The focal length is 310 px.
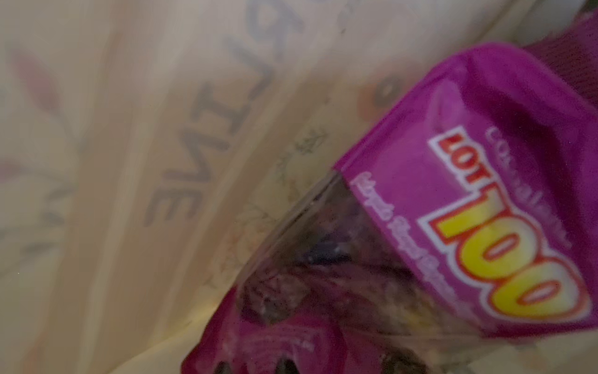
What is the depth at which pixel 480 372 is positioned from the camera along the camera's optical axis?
155 millimetres

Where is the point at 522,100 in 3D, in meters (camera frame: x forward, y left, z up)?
(0.078, -0.048, 0.017)

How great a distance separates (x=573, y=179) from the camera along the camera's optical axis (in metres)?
0.078

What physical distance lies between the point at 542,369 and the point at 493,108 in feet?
0.396

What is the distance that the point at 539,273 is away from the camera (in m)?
0.079

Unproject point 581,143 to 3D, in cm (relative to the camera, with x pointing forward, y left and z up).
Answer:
(7.7, -5.9, 0.8)

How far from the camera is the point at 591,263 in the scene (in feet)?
0.256

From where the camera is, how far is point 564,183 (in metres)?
0.079

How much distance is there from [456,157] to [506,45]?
24mm

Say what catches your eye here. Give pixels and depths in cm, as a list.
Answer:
- purple packet (497, 219): 7.7 cm

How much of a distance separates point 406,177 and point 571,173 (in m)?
0.034

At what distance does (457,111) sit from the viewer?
7.7cm

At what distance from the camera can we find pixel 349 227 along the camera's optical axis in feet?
0.314

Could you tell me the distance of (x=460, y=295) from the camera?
83 millimetres
